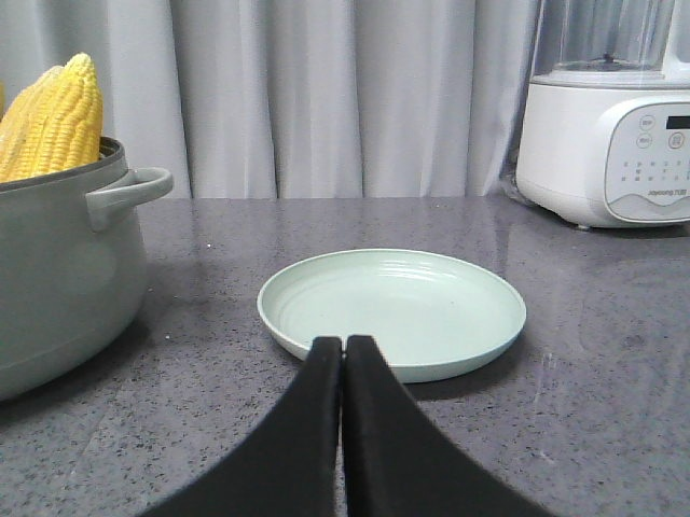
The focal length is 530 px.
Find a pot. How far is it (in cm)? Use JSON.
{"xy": [72, 255], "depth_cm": 31.9}
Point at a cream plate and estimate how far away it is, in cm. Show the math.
Location: (439, 315)
Edge pixels: (265, 282), (513, 339)
Size in the image = √((513 - 265)² + (339 - 282)²) = 254 px
Real size ≈ 19.6 cm
Distance = focal length · real size / size in the image = 530 · 19.6 / 254 = 40.9 cm
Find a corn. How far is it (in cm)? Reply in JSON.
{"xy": [51, 126], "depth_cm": 37.5}
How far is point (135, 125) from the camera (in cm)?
75.0
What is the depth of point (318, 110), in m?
0.770
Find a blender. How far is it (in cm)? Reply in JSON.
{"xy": [605, 156], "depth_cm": 58.8}
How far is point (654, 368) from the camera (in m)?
0.370
